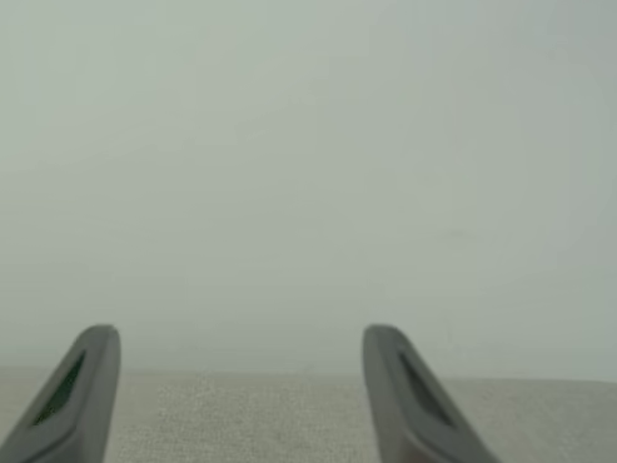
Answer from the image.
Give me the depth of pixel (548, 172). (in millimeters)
Somewhere near 613 mm.
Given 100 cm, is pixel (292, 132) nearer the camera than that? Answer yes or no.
yes
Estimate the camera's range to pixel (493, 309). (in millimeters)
About 649 mm.
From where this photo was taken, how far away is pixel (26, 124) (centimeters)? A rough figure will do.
Its depth is about 60 cm.
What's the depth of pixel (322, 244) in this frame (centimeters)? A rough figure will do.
Its depth is about 63 cm.
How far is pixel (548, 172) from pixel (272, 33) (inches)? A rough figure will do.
I get 11 in.
